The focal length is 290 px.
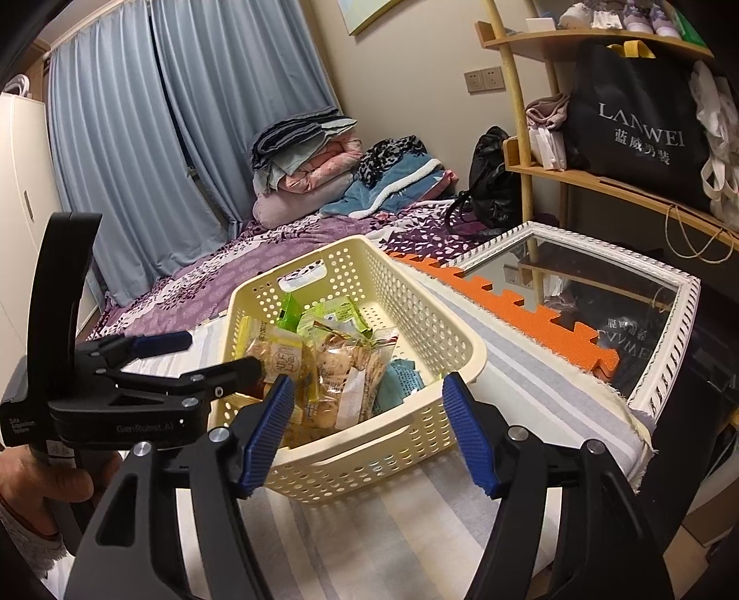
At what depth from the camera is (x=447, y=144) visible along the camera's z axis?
3.452ft

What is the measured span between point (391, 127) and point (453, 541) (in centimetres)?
158.6

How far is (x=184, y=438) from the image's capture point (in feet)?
0.288

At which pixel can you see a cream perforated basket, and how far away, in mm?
(475, 356), 158 mm

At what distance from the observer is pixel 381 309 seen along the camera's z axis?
402 mm

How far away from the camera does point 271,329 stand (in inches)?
7.64

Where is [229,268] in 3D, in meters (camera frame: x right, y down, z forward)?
(-0.599, -0.154, 1.112)

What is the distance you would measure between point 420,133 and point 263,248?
0.902 m

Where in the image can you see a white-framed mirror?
(665, 322)

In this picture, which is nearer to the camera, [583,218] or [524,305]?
[524,305]

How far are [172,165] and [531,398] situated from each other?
1750 millimetres

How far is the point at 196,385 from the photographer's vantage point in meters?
0.112

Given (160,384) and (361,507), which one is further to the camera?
(361,507)

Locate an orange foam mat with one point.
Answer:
(522, 314)

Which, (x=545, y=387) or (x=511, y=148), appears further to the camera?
(x=511, y=148)

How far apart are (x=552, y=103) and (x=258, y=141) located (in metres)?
1.213

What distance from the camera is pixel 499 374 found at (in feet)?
0.845

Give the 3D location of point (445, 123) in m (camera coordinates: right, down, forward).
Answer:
(0.324, -0.757, 0.989)

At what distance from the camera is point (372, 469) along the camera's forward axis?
0.189 metres

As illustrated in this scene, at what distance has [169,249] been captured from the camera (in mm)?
1345
